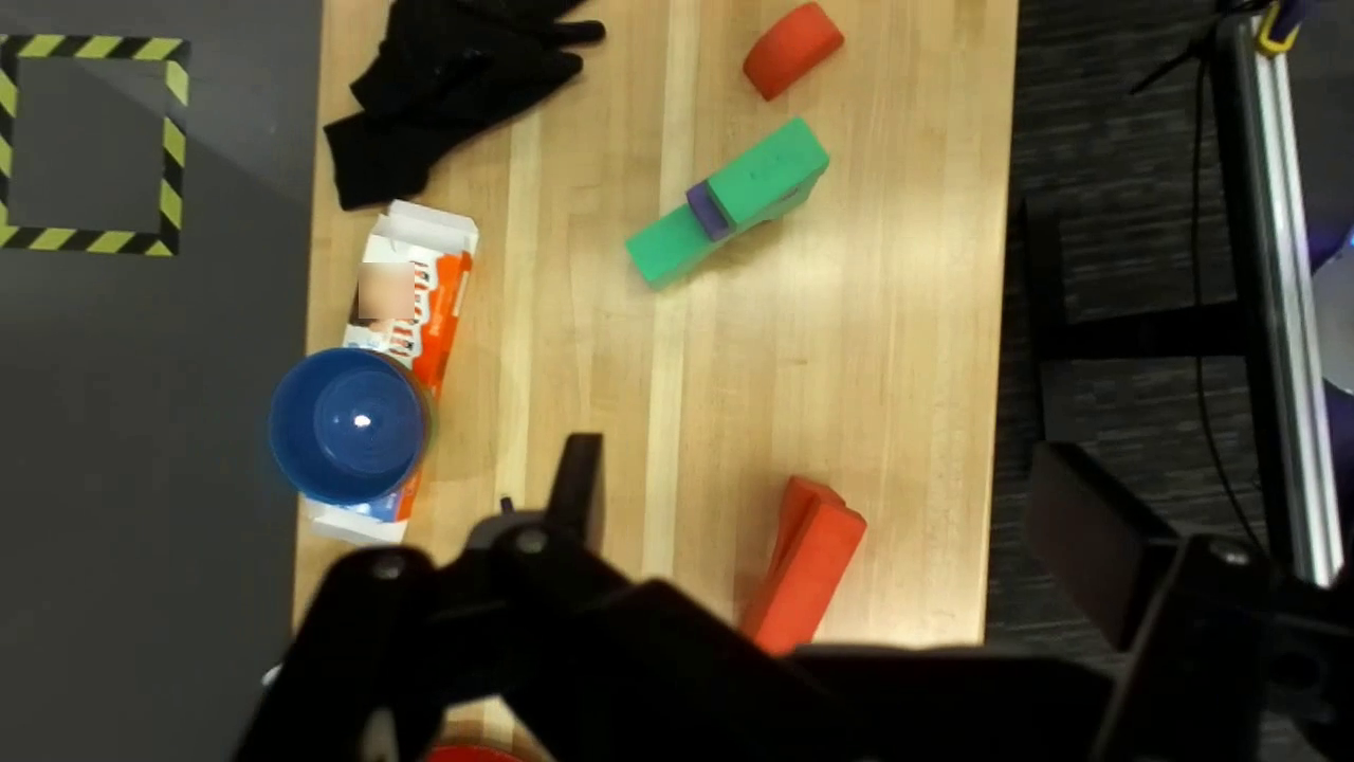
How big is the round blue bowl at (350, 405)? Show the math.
Physical size ≈ 12.0 cm
Edge pixels: (348, 348), (348, 504)
Apparent size = 504 − 348 = 156 px
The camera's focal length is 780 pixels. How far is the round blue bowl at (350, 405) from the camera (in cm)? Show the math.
Depth = focal length × physical size / apparent size = 780 × 12.0 / 156 = 60.0 cm
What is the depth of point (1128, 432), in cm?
162.9
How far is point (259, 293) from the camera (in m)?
1.781
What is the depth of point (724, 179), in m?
0.499
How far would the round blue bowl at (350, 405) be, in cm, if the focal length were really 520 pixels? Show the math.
Depth = focal length × physical size / apparent size = 520 × 12.0 / 156 = 40.0 cm
